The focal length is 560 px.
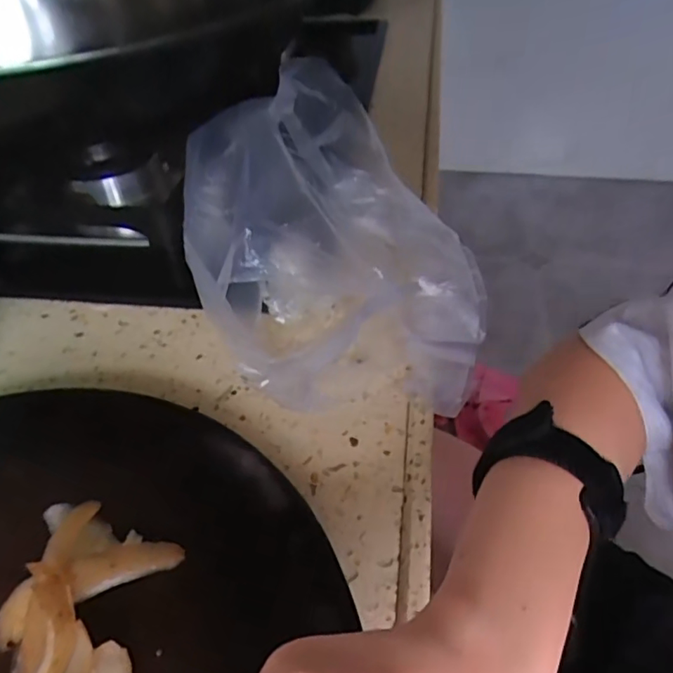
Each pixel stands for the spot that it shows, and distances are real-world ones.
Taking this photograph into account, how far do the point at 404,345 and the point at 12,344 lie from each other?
0.951 feet

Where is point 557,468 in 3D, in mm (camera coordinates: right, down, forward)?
(95, 57, 239)

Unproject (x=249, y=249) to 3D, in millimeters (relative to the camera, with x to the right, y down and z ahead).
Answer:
(-42, -42, 269)

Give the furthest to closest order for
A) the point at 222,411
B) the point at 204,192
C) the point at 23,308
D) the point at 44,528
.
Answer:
the point at 23,308
the point at 222,411
the point at 204,192
the point at 44,528

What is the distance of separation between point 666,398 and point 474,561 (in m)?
0.153

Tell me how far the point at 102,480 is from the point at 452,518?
49.2cm

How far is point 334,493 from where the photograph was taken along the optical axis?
311 mm

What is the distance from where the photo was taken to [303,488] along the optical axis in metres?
0.313

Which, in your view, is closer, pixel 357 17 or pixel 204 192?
pixel 204 192

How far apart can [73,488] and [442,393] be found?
211 mm

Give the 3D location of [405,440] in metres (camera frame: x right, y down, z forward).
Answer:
(0.042, 0.063, 0.336)

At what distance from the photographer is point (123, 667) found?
21.0 cm

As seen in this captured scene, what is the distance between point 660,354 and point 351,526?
18.1 centimetres

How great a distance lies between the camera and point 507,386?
1.399m

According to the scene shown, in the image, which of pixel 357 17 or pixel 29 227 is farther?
pixel 357 17

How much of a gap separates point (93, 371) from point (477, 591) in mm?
303

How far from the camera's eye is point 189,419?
30.4cm

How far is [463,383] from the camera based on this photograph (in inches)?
13.36

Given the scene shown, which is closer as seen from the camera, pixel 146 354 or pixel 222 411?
pixel 222 411

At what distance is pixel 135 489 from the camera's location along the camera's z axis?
0.271m

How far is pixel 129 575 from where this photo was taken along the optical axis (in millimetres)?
231

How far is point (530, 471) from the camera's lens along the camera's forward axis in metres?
0.239

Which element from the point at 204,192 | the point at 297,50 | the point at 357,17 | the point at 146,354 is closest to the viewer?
the point at 204,192
